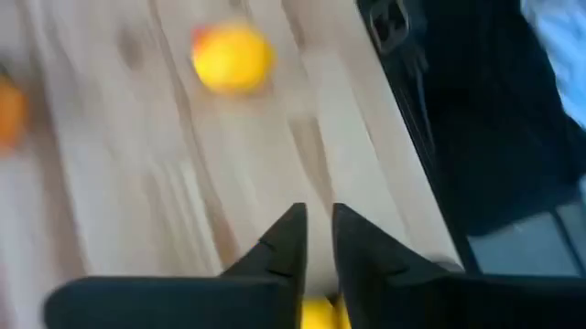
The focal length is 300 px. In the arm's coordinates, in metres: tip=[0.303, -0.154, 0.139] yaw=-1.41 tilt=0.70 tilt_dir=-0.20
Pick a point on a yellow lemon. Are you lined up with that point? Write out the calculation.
Yellow lemon: pixel (233, 50)
Where the gripper would land, going straight down: (255, 241)
Error right in the image ≈ -0.031 m
Error up in the image ≈ 0.144 m
Image right, in the arm's axes = (cos(yaw), sin(yaw)) = (cos(-1.41), sin(-1.41)) = (0.160, -0.987)
Image up, in the arm's axes = (-sin(yaw), cos(yaw)) = (0.987, 0.160)
Move = error right × image right + error up × image up = -0.031 × (0.160, -0.987) + 0.144 × (0.987, 0.160) = (0.137, 0.054) m
Target = tip + move = (0.303, -0.154) + (0.137, 0.054) = (0.440, -0.100) m
Distance to move = √(0.137² + 0.054²) = 0.147 m
Lined up (within 0.02 m)? 0.147 ≥ 0.02, so no
